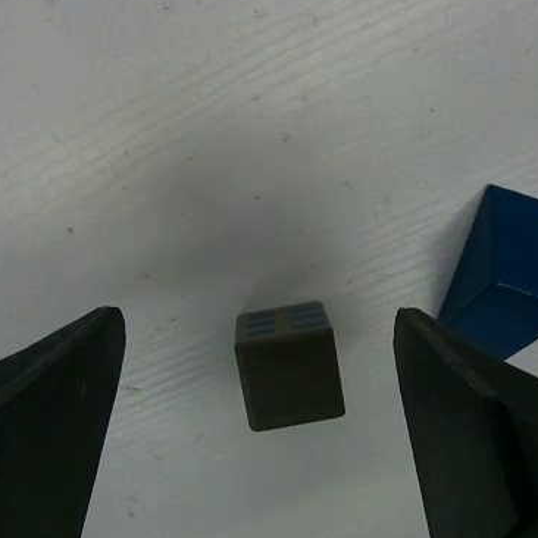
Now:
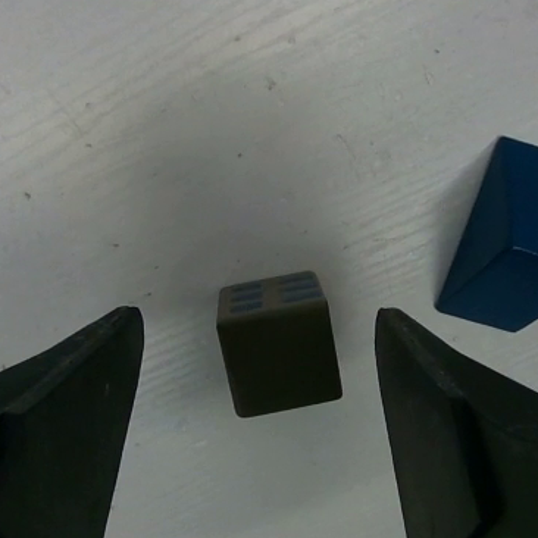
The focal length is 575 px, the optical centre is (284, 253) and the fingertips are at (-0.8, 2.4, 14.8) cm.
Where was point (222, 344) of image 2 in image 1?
[239, 365]
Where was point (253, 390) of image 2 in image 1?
[265, 407]
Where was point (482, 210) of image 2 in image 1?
[472, 250]
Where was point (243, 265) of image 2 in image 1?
[258, 295]
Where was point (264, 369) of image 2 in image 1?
[275, 388]
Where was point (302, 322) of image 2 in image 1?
[309, 347]
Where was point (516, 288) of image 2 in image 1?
[500, 321]
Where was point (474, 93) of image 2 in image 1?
[465, 146]
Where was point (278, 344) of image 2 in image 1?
[289, 365]
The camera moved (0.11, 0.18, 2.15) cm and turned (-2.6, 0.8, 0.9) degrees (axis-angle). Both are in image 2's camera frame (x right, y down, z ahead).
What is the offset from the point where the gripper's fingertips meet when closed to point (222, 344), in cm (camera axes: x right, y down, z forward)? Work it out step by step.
Match in image 1: (239, 365)
Lens distortion: small
With the camera's turn undone = (239, 365) rotated by (2.6, -0.8, -0.9) degrees = (233, 339)
Shift in x = 233 - 222 = 11 px
Pixels from centre = 233 - 284 = -51 px
Depth = (focal length * move right - pixels from centre * move ahead) / shift = (575 * 0.11 - (-51) * 2.15) / 11 = (63.25 - (-109.65)) / 11 = 172.9 / 11 = 15.7 cm
Right of the camera = (x - centre x) * depth / focal length = (222 - 284) * 15.7 / 575 = -1.7 cm
Down from the camera = (y - centre y) * depth / focal length = (344 - 253) * 15.7 / 575 = 2.5 cm
From the fingertips = (right, down, depth) - fingertips = (-1.7, 2.5, 15.7) - (-0.8, 2.4, 14.8) = (-0.9, 0.1, 0.9) cm
Is that point where the fingertips would close? maybe
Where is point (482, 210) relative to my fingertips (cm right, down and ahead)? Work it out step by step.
Match in image 1: (472, 250)
Lens distortion: small
With the camera's turn undone = (472, 250) rotated by (2.6, -0.8, -0.9) degrees = (463, 221)
Shift in x = 463 - 482 = -19 px
Pixels from centre = 463 - 284 = 179 px
Depth = (focal length * move right - pixels from centre * move ahead) / shift = (575 * 0.11 - 179 * 2.15) / (-19) = (63.25 - 384.85) / (-19) = -321.6 / (-19) = 16.9 cm
Right of the camera = (x - centre x) * depth / focal length = (482 - 284) * 16.9 / 575 = 5.8 cm
Down from the camera = (y - centre y) * depth / focal length = (210 - 253) * 16.9 / 575 = -1.3 cm
From the fingertips = (right, down, depth) - fingertips = (5.8, -1.3, 16.9) - (-0.8, 2.4, 14.8) = (6.6, -3.7, 2.1) cm
Is that point where the fingertips would close? no
